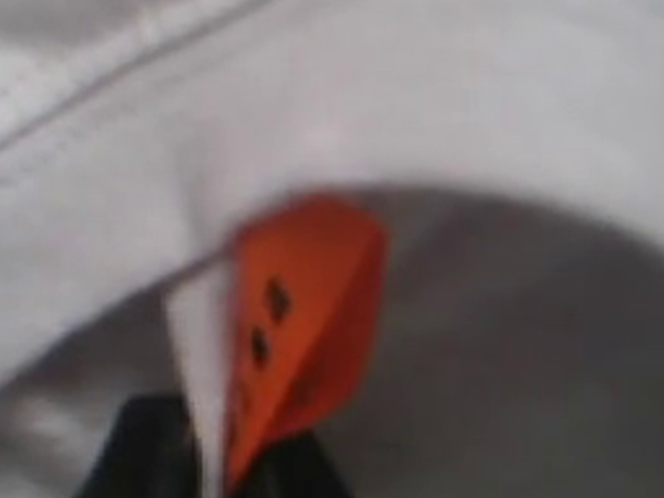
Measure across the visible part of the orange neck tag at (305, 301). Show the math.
Actual size ≈ 2.1 cm
Opposite edges: (299, 432), (311, 194)
Size in pixels = √((311 − 299)² + (432 − 194)²) = 238 px
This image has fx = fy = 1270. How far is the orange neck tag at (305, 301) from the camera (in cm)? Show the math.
Depth = focal length × actual size ÷ size in pixels = 1270 × 2.1 ÷ 238 = 11.2 cm
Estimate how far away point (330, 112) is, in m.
0.115
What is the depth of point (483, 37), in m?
0.115
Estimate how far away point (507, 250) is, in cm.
11.9
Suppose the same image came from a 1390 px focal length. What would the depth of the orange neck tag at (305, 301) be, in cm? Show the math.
Depth = focal length × actual size ÷ size in pixels = 1390 × 2.1 ÷ 238 = 12.3 cm
